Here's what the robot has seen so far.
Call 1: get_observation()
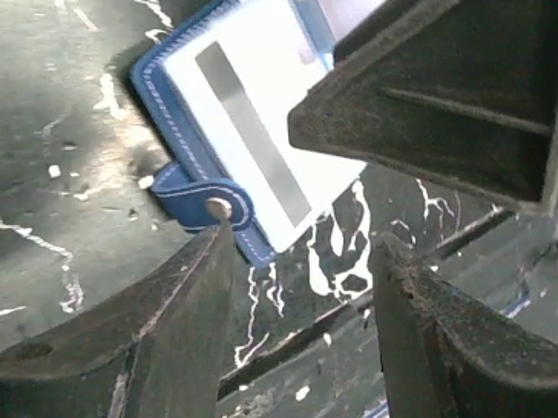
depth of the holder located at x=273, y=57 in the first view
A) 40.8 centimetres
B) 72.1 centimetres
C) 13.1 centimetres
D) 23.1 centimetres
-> D
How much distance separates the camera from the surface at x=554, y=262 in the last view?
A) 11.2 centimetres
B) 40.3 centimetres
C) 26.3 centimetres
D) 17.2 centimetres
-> B
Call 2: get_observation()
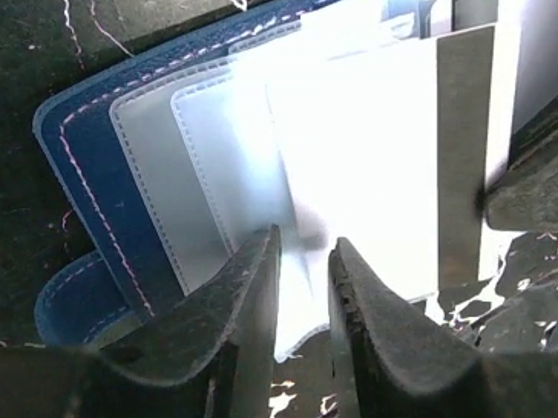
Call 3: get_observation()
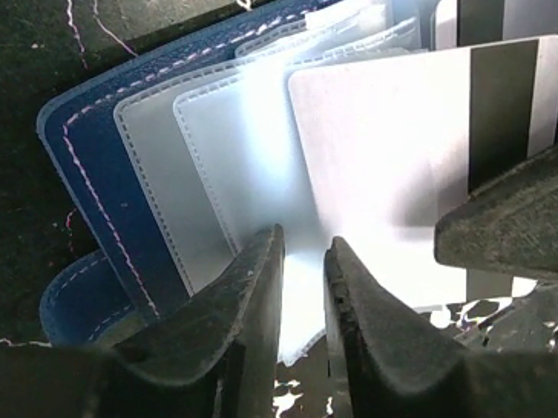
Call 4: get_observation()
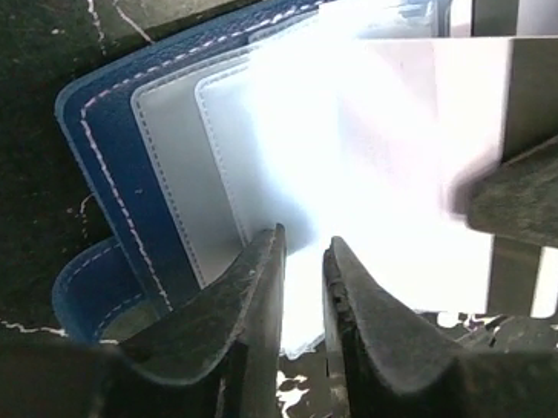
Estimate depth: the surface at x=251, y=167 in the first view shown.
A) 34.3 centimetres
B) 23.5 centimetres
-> B
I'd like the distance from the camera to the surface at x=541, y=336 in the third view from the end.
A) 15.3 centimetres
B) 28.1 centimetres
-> B
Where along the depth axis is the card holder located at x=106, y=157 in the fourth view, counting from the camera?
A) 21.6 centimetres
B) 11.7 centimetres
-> B
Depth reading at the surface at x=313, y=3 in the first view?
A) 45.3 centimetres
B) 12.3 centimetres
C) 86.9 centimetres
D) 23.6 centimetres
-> D
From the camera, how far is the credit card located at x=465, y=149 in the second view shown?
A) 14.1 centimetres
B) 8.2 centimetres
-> A
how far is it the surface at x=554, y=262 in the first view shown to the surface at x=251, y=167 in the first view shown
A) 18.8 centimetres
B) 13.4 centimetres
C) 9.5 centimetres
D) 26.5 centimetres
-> D
